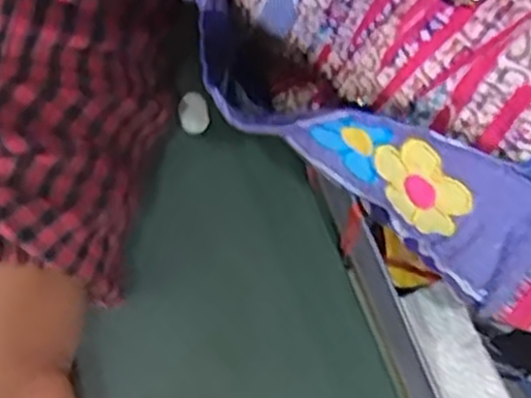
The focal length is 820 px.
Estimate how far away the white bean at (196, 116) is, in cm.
44.3
